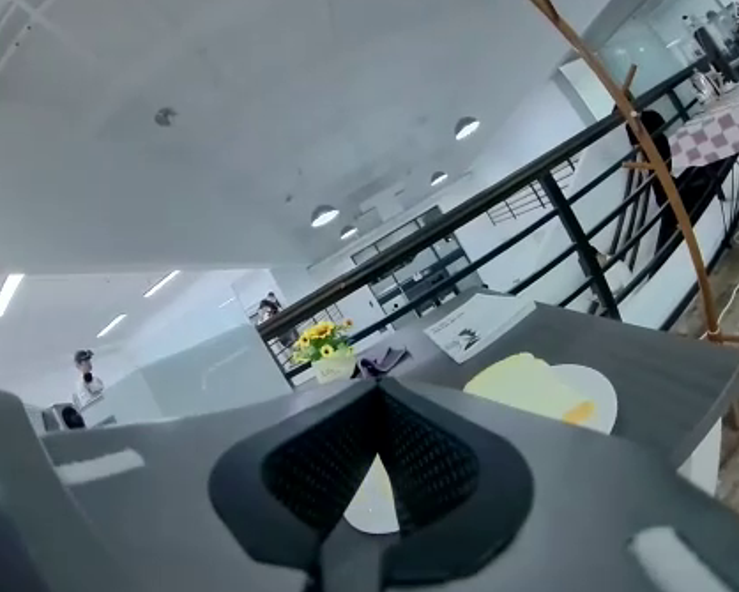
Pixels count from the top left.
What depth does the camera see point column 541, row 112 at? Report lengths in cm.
about 343.6 cm
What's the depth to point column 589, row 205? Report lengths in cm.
about 215.7 cm
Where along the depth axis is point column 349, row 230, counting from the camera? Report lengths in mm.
about 6992 mm
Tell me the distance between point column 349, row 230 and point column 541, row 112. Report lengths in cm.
about 524.3 cm
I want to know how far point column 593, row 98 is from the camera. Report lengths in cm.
about 269.2 cm
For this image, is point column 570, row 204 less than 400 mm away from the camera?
nope
